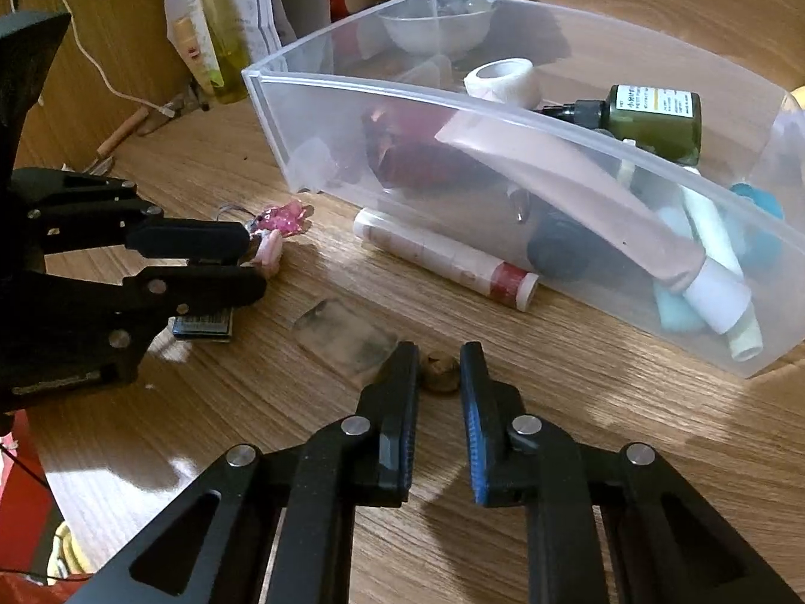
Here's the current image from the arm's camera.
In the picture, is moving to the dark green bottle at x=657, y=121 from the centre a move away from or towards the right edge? towards
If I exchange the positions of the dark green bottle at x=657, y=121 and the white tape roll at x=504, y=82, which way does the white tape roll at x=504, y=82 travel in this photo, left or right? right
